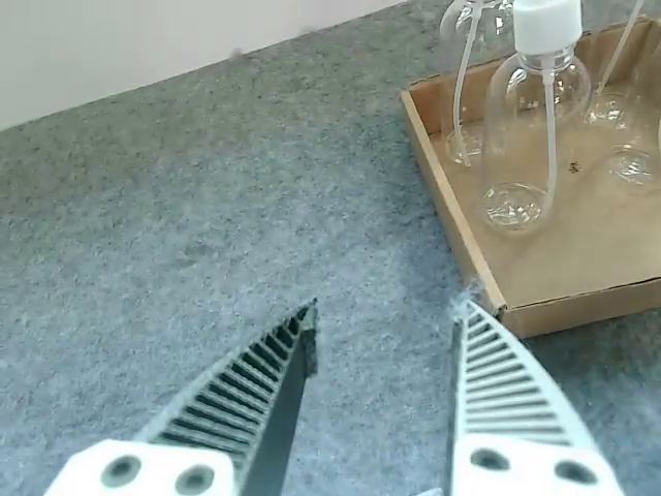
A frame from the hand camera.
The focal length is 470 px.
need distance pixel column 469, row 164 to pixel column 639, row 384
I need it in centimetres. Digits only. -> 14.6
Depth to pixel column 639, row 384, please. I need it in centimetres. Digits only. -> 20.2
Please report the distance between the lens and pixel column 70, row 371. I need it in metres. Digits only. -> 0.267
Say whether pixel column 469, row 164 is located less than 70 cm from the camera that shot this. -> yes
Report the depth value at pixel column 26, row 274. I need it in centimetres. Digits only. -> 31.6
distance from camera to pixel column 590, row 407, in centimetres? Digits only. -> 20.2
